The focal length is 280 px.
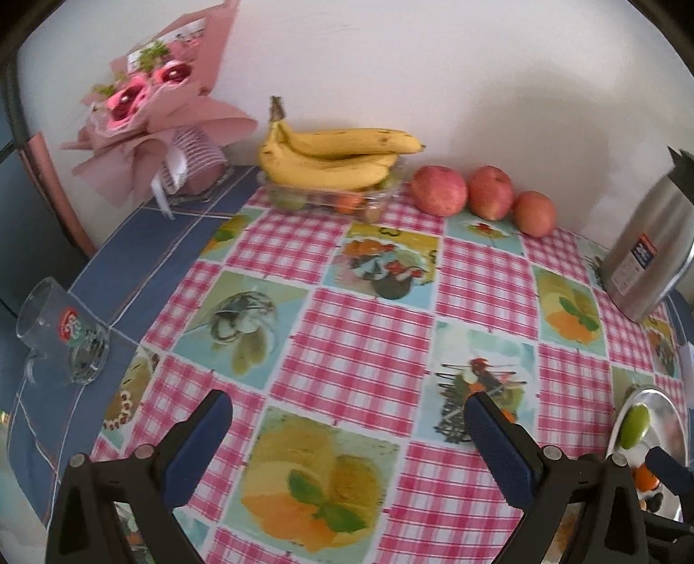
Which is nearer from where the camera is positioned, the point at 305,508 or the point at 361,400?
the point at 305,508

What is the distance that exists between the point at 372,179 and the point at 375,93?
152 millimetres

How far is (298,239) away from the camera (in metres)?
0.34

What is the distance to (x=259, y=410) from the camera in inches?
8.21

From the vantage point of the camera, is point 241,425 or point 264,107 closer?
point 241,425

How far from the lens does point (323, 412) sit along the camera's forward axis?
0.21 meters

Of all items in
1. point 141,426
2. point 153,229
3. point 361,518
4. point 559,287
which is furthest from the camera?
point 153,229

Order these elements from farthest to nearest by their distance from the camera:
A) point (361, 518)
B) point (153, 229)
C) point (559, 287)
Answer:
point (153, 229), point (559, 287), point (361, 518)

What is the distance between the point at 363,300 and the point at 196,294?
0.19m

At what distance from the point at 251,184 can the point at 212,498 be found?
44.9cm

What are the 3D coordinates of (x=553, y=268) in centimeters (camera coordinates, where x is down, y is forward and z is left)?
(-2.6, 31.0, -28.5)

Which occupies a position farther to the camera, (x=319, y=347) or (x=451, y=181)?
(x=451, y=181)

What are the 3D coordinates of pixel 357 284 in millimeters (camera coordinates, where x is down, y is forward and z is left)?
(3, 291, -11)

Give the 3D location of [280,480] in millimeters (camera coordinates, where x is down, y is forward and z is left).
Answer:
(152, 171, 52)

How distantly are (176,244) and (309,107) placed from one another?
11.44 inches

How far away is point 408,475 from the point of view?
0.17 m

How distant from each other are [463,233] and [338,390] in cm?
26.1

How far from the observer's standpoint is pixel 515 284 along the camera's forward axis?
0.29 meters

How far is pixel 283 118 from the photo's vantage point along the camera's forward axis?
33.1cm

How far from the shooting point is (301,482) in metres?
0.17

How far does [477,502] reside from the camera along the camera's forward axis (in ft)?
0.50

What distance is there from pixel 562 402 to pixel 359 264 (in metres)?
0.27

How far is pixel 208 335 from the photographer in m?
0.26
